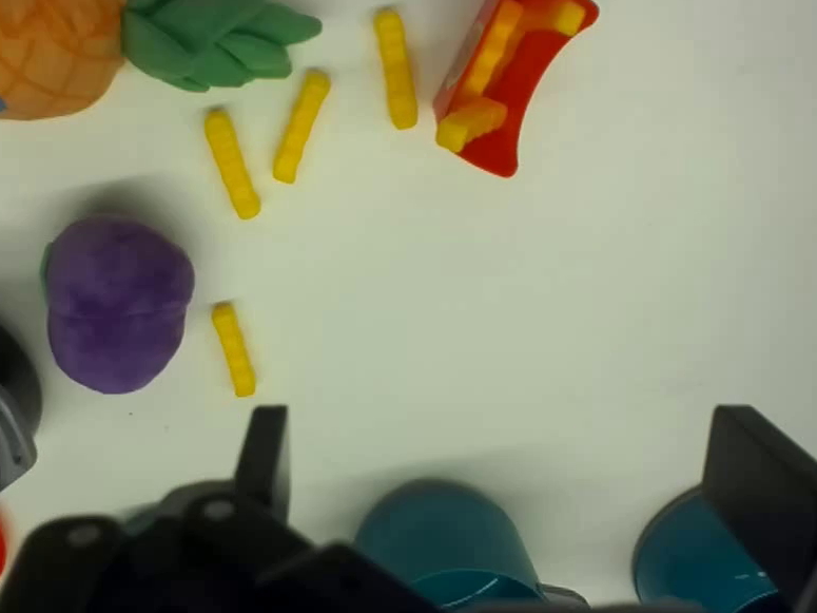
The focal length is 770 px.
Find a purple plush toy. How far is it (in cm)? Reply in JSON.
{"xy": [117, 305], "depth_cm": 35.2}
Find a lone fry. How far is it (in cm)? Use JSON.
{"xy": [234, 350], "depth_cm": 42.1}
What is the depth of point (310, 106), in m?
0.36
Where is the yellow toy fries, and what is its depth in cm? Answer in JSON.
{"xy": [303, 127], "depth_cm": 36.8}
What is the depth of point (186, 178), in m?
0.39
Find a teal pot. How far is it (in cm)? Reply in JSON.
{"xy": [449, 541], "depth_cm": 42.5}
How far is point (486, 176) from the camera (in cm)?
39.4
